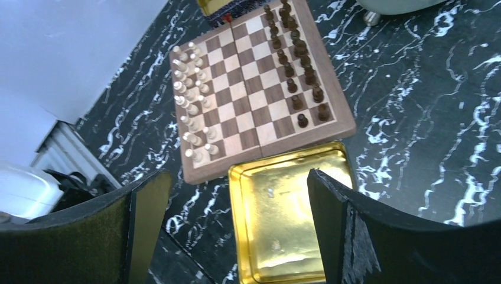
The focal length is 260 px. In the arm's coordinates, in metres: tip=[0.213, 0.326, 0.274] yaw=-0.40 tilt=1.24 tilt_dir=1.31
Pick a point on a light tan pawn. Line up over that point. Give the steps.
Light tan pawn: at (211, 148)
Spot straight below the gripper: (310, 211)
Offset right in the image ~ -0.141 m
Offset up in the image ~ 0.100 m
Image right, in the arm's axes = (cos(yaw), sin(yaw)) = (cos(-0.40), sin(-0.40)) = (0.921, -0.389)
Image up, in the arm's axes = (-sin(yaw), cos(yaw)) = (0.389, 0.921)
Move = offset right * image right + offset up * image up = -0.141 * (0.921, -0.389) + 0.100 * (0.389, 0.921) = (-0.091, 0.147) m
Goal = tip + move = (0.213, 0.326) + (-0.091, 0.147) = (0.122, 0.473) m
Distance to move = sqrt((-0.091)**2 + 0.147**2) = 0.173 m
Lined up before moving (within 0.02 m)? 0.173 >= 0.02, so no
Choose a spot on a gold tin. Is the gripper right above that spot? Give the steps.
Gold tin: at (277, 244)
Spot straight below the gripper: (310, 211)
Offset right in the image ~ -0.052 m
Offset up in the image ~ -0.045 m
Image right, in the arm's axes = (cos(yaw), sin(yaw)) = (cos(-0.40), sin(-0.40)) = (0.921, -0.389)
Image up, in the arm's axes = (-sin(yaw), cos(yaw)) = (0.389, 0.921)
Move = offset right * image right + offset up * image up = -0.052 * (0.921, -0.389) + (-0.045) * (0.389, 0.921) = (-0.065, -0.021) m
Goal = tip + move = (0.213, 0.326) + (-0.065, -0.021) = (0.148, 0.305) m
Distance to move = sqrt((-0.065)**2 + (-0.021)**2) = 0.068 m
Lined up (within 0.02 m)? 0.068 >= 0.02, so no
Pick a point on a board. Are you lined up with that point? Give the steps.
Board: at (251, 115)
Spot straight below the gripper: (310, 211)
Offset right in the image ~ -0.079 m
Offset up in the image ~ 0.156 m
Image right, in the arm's axes = (cos(yaw), sin(yaw)) = (cos(-0.40), sin(-0.40)) = (0.921, -0.389)
Image up, in the arm's axes = (-sin(yaw), cos(yaw)) = (0.389, 0.921)
Move = offset right * image right + offset up * image up = -0.079 * (0.921, -0.389) + 0.156 * (0.389, 0.921) = (-0.012, 0.174) m
Goal = tip + move = (0.213, 0.326) + (-0.012, 0.174) = (0.201, 0.500) m
Distance to move = sqrt((-0.012)**2 + 0.174**2) = 0.174 m
Lined up (within 0.02 m)? 0.174 >= 0.02, so no
